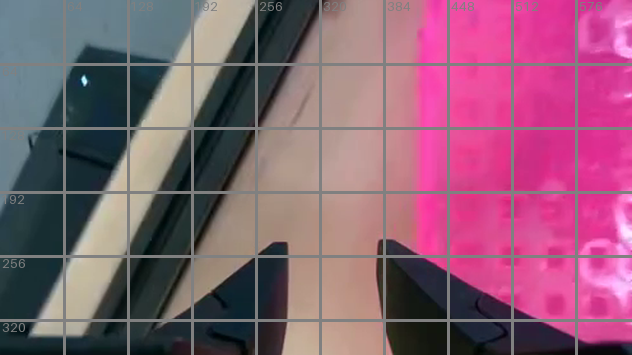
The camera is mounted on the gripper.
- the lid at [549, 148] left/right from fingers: Right: 8.6 cm
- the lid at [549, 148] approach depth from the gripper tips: 5.7 cm
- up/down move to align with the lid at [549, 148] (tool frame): Up: 1.7 cm
